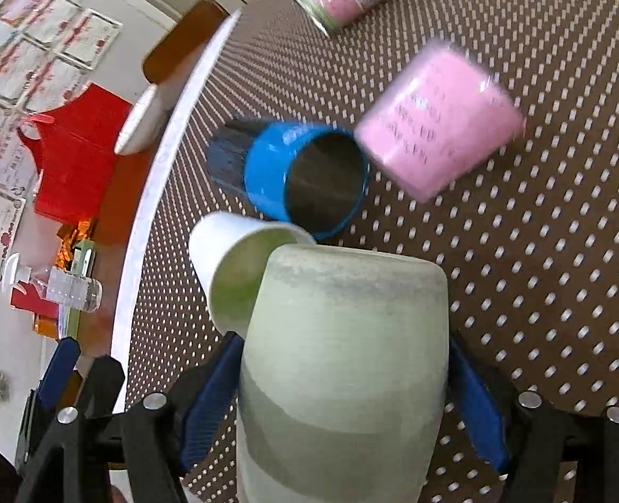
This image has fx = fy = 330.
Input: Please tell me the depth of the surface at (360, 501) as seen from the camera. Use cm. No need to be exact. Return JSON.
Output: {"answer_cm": 8}
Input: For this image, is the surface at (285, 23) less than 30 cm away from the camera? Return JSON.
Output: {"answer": false}
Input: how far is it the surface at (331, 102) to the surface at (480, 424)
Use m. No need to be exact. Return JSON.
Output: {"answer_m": 0.26}
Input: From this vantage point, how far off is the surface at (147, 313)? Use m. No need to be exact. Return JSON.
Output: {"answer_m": 0.36}
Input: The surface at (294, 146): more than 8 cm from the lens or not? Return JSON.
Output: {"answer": true}
